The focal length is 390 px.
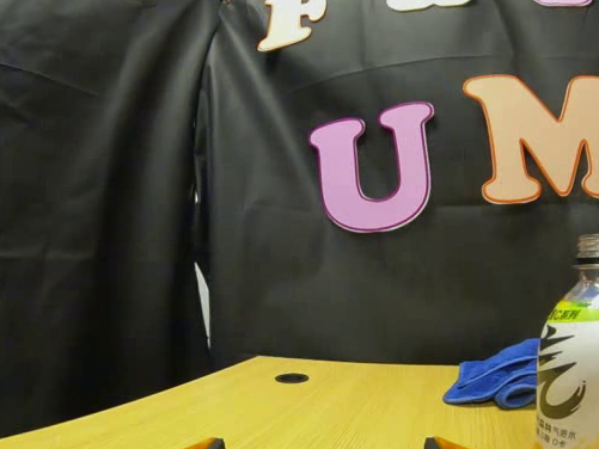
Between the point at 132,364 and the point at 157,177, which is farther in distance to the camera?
the point at 157,177

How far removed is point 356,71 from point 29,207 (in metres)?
0.793

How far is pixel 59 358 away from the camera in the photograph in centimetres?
57.1

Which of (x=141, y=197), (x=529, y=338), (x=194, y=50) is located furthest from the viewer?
(x=194, y=50)

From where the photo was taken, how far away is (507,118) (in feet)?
2.209

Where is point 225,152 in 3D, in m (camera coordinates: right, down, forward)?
(-0.180, -0.201, 0.905)

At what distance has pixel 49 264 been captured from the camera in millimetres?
604

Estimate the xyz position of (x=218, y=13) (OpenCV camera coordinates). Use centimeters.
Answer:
(-29.4, -84.0, 112.8)

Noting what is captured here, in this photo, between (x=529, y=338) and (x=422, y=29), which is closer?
(x=529, y=338)

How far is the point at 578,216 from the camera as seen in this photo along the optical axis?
1.993 ft

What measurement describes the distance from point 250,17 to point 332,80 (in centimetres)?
48.1

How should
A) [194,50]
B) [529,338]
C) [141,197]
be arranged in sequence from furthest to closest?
[194,50]
[141,197]
[529,338]

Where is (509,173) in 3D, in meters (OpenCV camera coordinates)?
(0.403, -0.126, 0.663)

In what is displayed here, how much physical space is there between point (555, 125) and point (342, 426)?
2.392ft

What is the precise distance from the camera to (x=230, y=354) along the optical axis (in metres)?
0.791

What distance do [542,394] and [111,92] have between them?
36.87 inches

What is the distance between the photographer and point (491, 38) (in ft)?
2.370

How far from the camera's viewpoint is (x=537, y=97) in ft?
2.144

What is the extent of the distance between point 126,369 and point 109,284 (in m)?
0.196

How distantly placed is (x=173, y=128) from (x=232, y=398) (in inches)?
27.63

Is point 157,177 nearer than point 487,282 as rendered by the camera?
No

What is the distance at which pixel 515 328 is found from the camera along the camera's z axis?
64.5cm

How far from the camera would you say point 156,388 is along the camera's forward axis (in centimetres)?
68.5
